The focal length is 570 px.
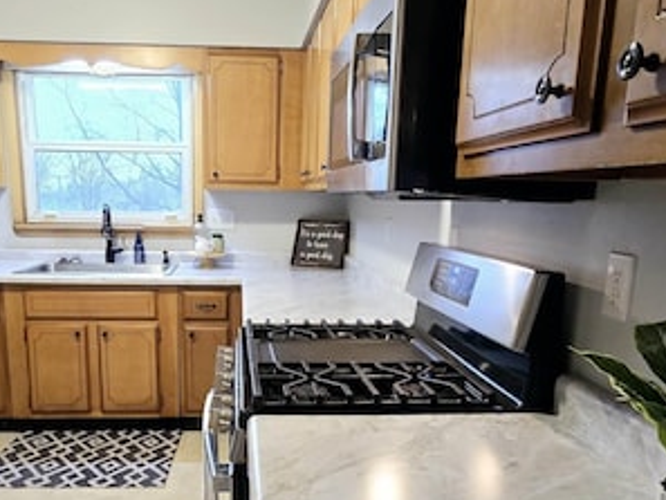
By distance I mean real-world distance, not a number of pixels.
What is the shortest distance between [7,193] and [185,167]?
1.09 m

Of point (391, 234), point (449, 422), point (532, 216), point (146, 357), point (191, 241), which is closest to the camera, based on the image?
point (449, 422)

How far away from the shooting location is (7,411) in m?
2.97

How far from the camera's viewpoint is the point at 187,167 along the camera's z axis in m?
3.62

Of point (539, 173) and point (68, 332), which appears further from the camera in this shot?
point (68, 332)

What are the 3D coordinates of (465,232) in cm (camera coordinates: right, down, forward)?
(38, -4, 174)

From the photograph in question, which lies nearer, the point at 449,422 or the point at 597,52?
the point at 597,52

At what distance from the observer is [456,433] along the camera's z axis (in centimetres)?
104

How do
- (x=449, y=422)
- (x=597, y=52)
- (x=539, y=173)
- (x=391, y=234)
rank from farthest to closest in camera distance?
(x=391, y=234)
(x=449, y=422)
(x=539, y=173)
(x=597, y=52)

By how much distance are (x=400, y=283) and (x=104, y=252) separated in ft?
6.79

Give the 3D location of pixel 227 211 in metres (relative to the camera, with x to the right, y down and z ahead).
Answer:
(-0.69, -0.22, 3.62)

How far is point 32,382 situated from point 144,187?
4.46ft

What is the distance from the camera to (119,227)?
355cm

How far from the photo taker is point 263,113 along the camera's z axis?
11.3 feet

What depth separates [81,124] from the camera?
11.6ft

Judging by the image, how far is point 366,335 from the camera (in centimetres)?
178

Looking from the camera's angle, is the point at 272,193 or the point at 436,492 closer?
the point at 436,492

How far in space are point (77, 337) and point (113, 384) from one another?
0.33 meters

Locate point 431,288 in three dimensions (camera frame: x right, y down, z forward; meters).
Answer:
(0.27, 0.12, 1.64)

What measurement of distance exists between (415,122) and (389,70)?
13 cm

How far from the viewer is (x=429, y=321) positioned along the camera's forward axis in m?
1.68

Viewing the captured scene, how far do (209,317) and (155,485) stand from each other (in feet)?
3.13

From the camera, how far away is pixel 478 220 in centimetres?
167
